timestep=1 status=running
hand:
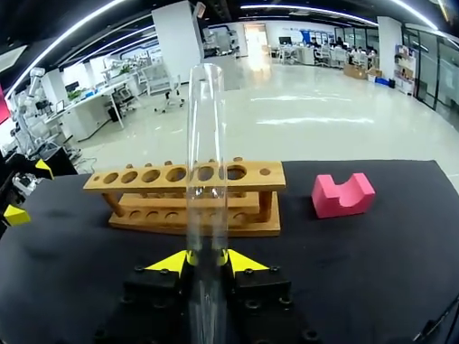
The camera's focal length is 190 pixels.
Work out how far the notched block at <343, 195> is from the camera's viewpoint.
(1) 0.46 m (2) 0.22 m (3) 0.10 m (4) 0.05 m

(2) 0.22 m

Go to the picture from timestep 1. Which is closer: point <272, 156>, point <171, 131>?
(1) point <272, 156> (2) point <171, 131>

(1) point <272, 156>

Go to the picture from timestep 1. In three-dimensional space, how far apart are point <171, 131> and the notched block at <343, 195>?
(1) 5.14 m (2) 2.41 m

(2) 2.41 m

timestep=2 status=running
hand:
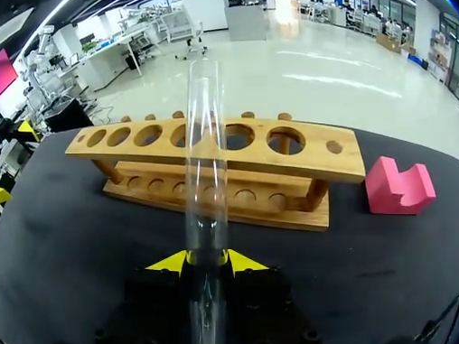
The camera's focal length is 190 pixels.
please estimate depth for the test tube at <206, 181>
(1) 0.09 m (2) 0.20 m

(1) 0.09 m

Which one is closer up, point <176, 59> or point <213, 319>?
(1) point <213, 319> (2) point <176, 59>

(1) point <213, 319>

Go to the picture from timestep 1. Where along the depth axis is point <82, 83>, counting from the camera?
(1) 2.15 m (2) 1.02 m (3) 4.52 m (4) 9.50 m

(3) 4.52 m

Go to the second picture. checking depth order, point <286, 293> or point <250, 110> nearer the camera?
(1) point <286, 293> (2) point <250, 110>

(1) point <286, 293>

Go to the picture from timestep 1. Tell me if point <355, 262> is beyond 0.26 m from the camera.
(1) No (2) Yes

(1) No

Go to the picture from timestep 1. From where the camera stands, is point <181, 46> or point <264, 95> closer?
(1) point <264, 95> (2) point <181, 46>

(1) point <264, 95>

